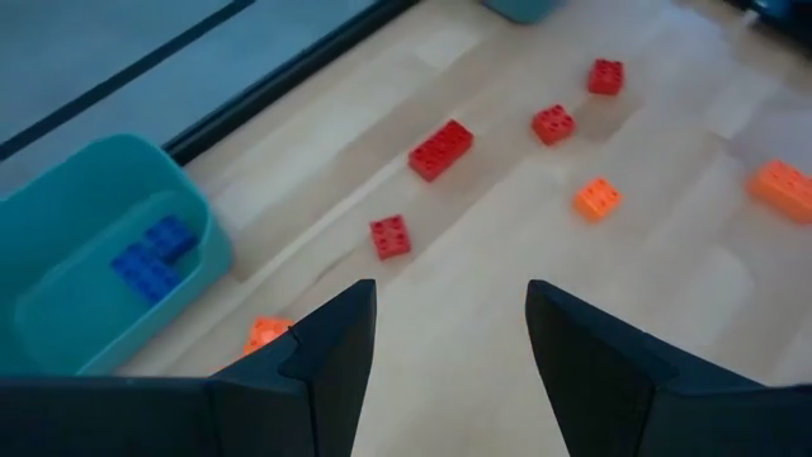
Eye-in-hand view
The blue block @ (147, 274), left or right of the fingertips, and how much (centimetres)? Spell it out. left twenty-three centimetres
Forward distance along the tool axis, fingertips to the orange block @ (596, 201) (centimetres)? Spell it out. twenty-eight centimetres
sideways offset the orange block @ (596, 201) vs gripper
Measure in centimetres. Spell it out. right seventeen centimetres
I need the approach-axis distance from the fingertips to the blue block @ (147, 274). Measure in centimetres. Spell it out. twenty-two centimetres
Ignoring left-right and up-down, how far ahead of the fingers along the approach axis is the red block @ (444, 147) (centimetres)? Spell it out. thirty-two centimetres
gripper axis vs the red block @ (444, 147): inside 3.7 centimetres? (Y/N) Y
